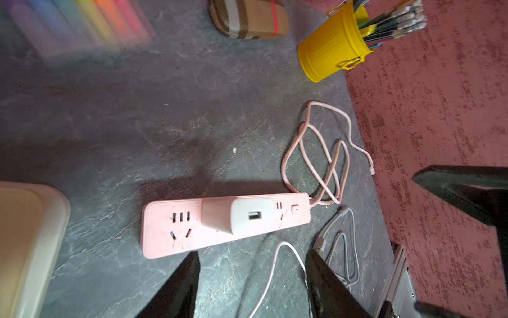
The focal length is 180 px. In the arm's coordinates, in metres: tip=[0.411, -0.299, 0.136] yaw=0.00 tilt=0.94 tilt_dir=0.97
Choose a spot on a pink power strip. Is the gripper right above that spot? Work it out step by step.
Pink power strip: pixel (173, 231)
Going straight down, the gripper lands at: (190, 236)
Offset right in the image ≈ -0.016 m
Offset up in the image ≈ 0.006 m
Image right, in the arm's axes = (cos(yaw), sin(yaw)) = (cos(0.00), sin(0.00)) = (1.000, 0.000)
Image up, in the arm's axes = (-sin(yaw), cos(yaw)) = (0.000, 1.000)
Move = offset right · image right + offset up · image up = -0.016 · (1.000, 0.000) + 0.006 · (0.000, 1.000) = (-0.016, 0.006) m
New position = tip + move = (0.411, -0.299) + (-0.016, 0.006) = (0.395, -0.293) m
Length of the move = √((-0.016)² + 0.006²) = 0.017 m
Lined up (within 0.02 m)? 0.017 < 0.02, so yes
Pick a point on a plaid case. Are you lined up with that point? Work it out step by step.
Plaid case: pixel (244, 19)
Going straight down, the gripper lands at: (190, 236)
Offset right in the image ≈ 0.049 m
Offset up in the image ≈ 0.270 m
Image right, in the arm's axes = (cos(yaw), sin(yaw)) = (cos(0.00), sin(0.00)) = (1.000, 0.000)
Image up, in the arm's axes = (-sin(yaw), cos(yaw)) = (0.000, 1.000)
Move = offset right · image right + offset up · image up = 0.049 · (1.000, 0.000) + 0.270 · (0.000, 1.000) = (0.049, 0.270) m
New position = tip + move = (0.411, -0.299) + (0.049, 0.270) = (0.460, -0.029) m
Length of the move = √(0.049² + 0.270²) = 0.274 m
Lined up (within 0.02 m)? 0.274 ≥ 0.02, so no
